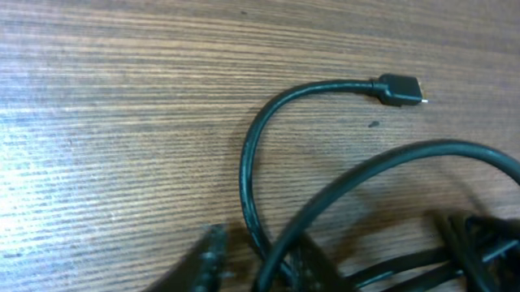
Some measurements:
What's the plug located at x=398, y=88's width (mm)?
16mm.
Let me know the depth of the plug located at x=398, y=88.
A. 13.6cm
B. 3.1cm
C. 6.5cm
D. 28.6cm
A
